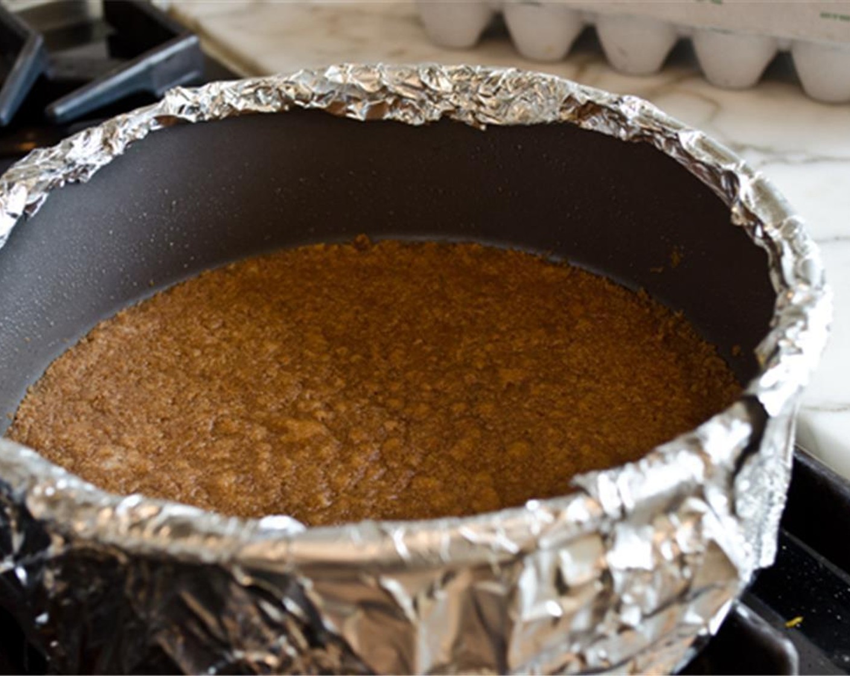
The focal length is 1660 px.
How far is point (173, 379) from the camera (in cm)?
53.2
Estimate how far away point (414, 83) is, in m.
0.558
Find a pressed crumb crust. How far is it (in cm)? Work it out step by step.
Pixel: (372, 386)
Endpoints: (20, 411), (723, 366)
Apparent size = √((723 − 20)² + (411 − 366)²) = 704 px
Actual size ≈ 22.3 cm
Distance from the camera = focal length × actual size ÷ apparent size = 1660 × 22.3 ÷ 704 = 52.6 cm
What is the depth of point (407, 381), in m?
0.527
